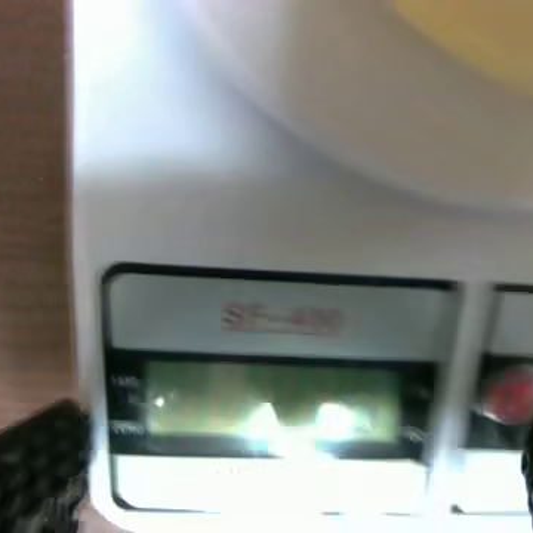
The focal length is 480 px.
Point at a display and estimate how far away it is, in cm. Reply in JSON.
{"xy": [274, 404], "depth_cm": 9.7}
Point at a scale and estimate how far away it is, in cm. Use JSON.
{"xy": [271, 274], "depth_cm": 8.9}
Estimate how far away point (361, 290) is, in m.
0.09
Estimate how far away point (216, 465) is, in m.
0.10
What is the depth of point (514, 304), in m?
0.10
